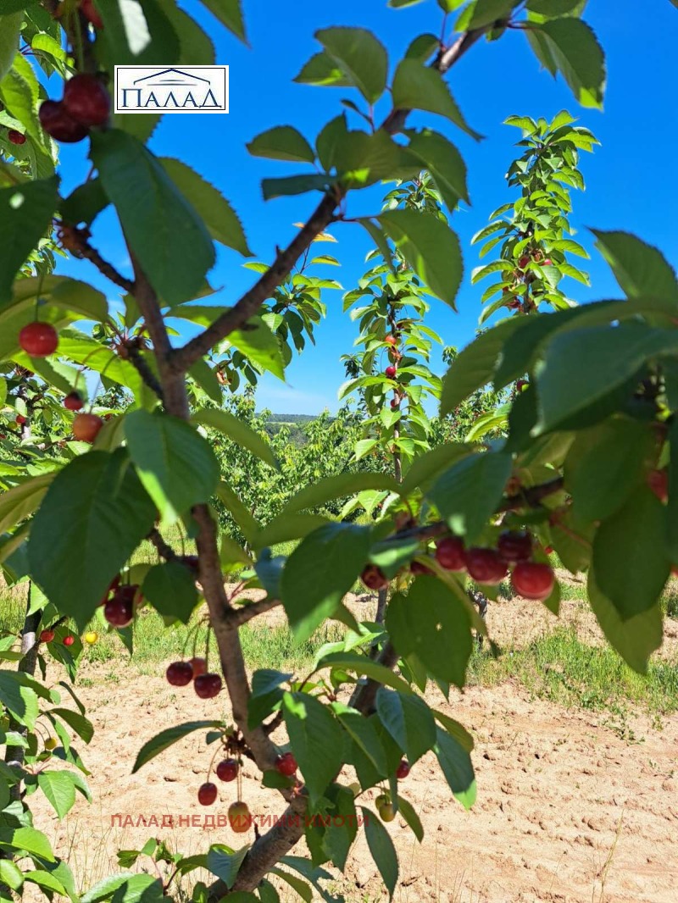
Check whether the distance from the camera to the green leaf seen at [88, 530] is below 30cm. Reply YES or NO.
NO
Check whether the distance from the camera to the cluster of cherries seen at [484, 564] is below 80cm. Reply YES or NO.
YES
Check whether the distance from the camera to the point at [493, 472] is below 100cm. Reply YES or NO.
YES
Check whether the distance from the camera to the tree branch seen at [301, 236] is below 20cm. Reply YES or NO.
NO
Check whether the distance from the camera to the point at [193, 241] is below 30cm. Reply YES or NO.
NO
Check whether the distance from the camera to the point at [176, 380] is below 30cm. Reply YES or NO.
NO
